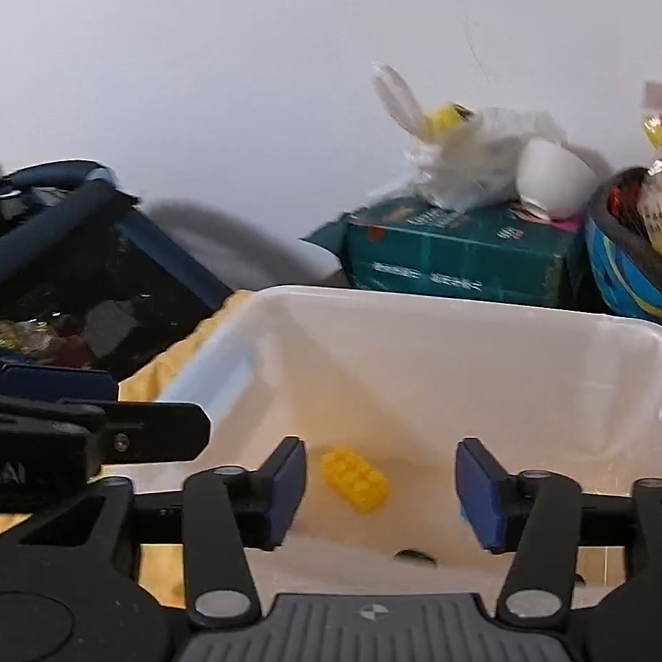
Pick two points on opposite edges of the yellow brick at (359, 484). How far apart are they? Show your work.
True span ≈ 5.3 cm
Edge pixels: (326, 453), (381, 504)
Span in pixels = √((381 - 326)² + (504 - 453)²) = 75 px
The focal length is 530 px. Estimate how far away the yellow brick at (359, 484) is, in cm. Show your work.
Distance from the camera = focal length × true span / span in pixels = 530 × 5.3 / 75 = 37.5 cm
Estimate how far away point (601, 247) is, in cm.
48.4
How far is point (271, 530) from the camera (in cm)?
9.5
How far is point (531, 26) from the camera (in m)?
0.551
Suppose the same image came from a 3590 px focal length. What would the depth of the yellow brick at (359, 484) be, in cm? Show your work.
Distance from the camera = focal length × true span / span in pixels = 3590 × 5.3 / 75 = 253.7 cm
